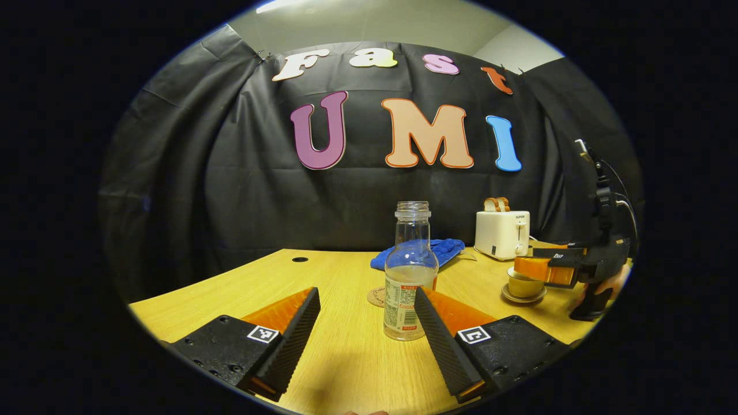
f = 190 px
the spot at pixel <280, 128> / the uncapped bottle at <409, 276> distance - 71.4 centimeters
the uncapped bottle at <409, 276> depth - 16.1 centimeters
range to the spot at pixel <254, 117> - 54.9 centimeters
the spot at pixel <386, 174> distance from the spot at pixel <311, 90> - 51.5 centimeters
the spot at pixel <511, 124> z-depth - 55.2 centimeters
the spot at pixel <280, 128> depth - 58.7 centimeters
far object the spot at pixel <386, 174> vs the spot at pixel <464, 334> - the spot at pixel <386, 174>
the spot at pixel <327, 100> camera depth - 56.2 centimeters
